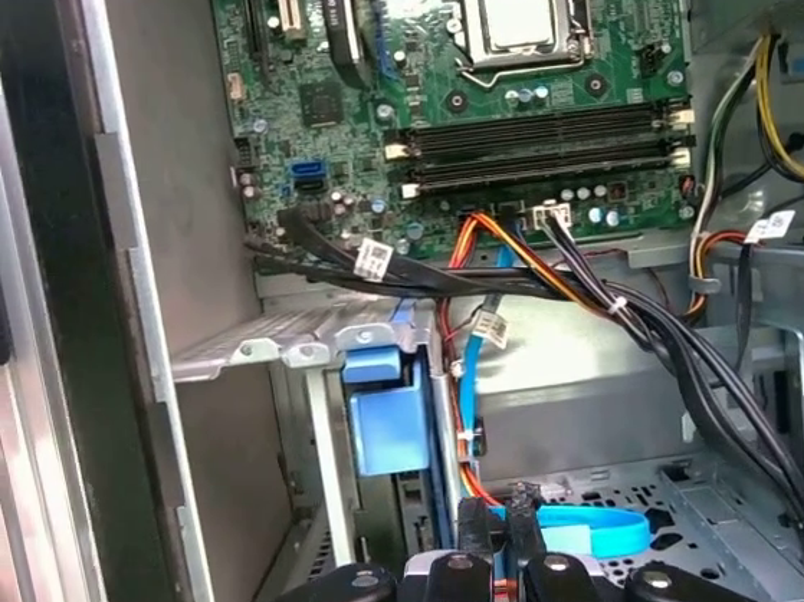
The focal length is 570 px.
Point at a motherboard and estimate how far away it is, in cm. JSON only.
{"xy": [423, 81], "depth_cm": 30.0}
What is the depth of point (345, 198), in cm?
29.5
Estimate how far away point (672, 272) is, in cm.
32.6
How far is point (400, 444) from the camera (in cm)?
17.7
